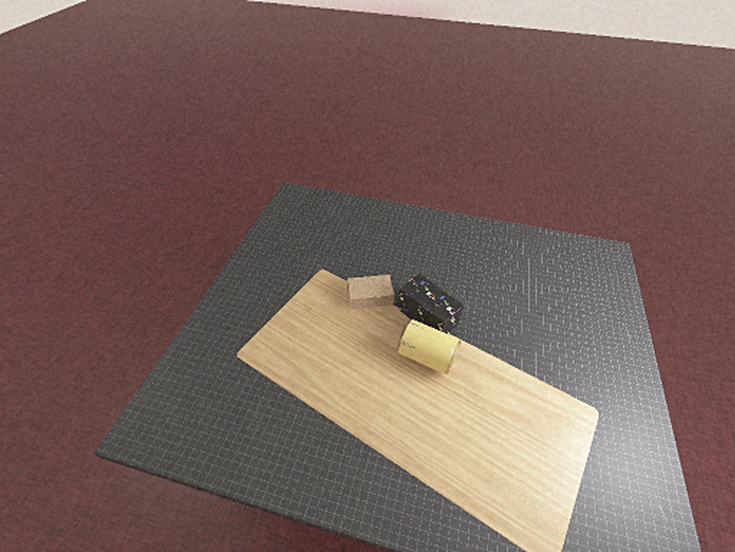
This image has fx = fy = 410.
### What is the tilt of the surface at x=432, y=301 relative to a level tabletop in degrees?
1

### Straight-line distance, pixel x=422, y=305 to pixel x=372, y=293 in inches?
4.9

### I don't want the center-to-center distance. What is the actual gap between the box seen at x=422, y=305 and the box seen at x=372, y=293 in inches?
0.5

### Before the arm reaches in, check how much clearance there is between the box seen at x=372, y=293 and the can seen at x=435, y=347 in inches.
3.3

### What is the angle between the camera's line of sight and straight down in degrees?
42

